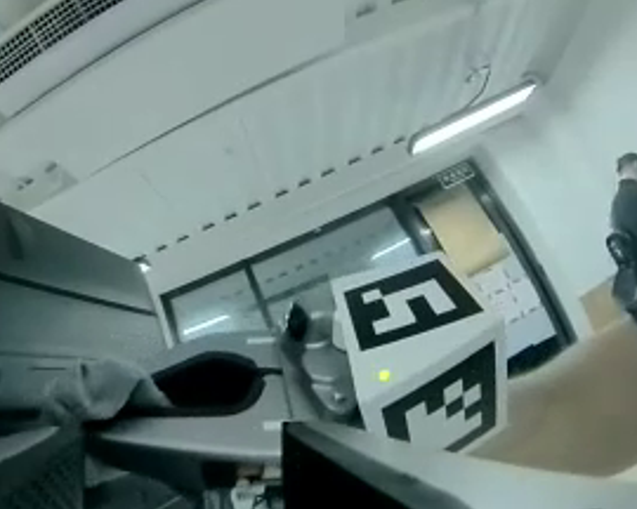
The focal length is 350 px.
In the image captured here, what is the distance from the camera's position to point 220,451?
0.13 m

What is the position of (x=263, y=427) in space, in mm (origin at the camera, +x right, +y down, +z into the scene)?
(-21, 77, 148)

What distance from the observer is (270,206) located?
134.82 inches

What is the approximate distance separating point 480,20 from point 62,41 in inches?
104.24

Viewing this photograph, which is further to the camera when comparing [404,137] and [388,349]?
[404,137]

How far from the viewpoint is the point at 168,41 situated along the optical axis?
3.680ft

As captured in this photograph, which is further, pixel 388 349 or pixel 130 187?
pixel 130 187

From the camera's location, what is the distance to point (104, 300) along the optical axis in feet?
1.32

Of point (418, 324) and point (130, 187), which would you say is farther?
point (130, 187)

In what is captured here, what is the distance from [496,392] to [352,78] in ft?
8.26

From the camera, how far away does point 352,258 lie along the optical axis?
3.77m

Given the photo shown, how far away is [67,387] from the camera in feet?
0.39

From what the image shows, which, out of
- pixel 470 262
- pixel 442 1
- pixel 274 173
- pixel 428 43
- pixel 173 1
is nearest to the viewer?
pixel 173 1

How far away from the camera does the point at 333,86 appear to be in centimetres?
231.3

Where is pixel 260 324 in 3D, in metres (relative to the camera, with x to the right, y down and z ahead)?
(-0.554, 0.700, 3.526)

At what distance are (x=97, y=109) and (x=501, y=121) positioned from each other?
146.48 inches

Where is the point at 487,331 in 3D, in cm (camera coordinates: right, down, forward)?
(6.4, 2.8, 13.6)

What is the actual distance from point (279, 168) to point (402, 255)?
5.213 feet

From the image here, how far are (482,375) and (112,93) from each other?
1.51m

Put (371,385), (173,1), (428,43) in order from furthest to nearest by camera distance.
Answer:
(428,43)
(173,1)
(371,385)

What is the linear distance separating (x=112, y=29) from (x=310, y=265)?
2.99 meters

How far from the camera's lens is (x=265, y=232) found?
3.50 meters

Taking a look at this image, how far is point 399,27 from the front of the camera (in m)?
1.85
